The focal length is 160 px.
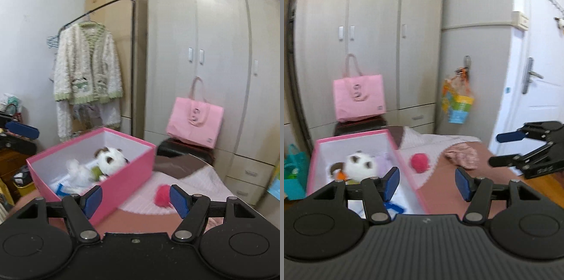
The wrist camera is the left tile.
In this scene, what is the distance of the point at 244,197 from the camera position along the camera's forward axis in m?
1.001

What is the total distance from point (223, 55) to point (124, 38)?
31.68 inches

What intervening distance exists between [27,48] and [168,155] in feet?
5.173

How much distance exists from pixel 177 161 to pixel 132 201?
0.290m

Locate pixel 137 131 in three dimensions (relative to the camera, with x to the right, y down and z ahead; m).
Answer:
(-0.024, -0.072, 1.436)

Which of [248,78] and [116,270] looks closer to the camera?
[116,270]

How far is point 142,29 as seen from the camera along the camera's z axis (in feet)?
3.717

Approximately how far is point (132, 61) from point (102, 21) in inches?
31.17

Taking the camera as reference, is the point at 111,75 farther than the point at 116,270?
Yes

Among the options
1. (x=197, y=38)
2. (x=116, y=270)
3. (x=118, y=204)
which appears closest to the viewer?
(x=116, y=270)

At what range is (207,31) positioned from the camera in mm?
767

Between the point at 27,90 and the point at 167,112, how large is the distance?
1.317m

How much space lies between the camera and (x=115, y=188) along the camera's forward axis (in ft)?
1.064

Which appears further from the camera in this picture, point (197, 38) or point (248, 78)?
point (197, 38)

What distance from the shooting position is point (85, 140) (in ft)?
1.561

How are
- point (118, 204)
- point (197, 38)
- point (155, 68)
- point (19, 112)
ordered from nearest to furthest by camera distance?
point (118, 204) → point (197, 38) → point (155, 68) → point (19, 112)

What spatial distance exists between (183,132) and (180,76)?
1.226 feet

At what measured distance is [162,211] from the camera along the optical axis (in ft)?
1.162

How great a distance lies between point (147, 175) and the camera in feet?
1.452

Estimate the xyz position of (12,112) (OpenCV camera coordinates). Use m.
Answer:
(-1.121, -0.274, 1.081)

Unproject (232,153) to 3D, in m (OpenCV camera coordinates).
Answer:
(0.628, 0.079, 0.964)

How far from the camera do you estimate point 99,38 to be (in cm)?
102.8

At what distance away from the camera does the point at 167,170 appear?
1.809 feet
